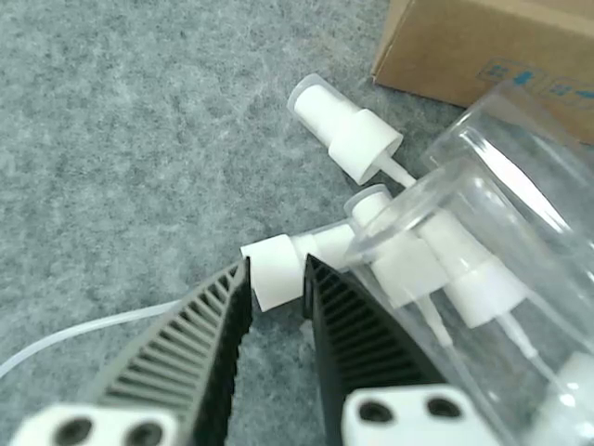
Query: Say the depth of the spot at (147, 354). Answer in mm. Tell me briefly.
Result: Depth: 91 mm.
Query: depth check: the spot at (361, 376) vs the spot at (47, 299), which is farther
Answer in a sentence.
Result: The spot at (47, 299) is deeper.
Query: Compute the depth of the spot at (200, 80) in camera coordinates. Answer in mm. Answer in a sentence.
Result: The depth is 176 mm.
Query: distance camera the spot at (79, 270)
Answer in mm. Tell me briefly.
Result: Roughly 161 mm from the viewpoint.
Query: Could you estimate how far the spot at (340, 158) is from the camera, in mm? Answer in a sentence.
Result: I'd say 161 mm.
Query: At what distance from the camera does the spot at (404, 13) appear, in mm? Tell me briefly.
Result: Roughly 142 mm.
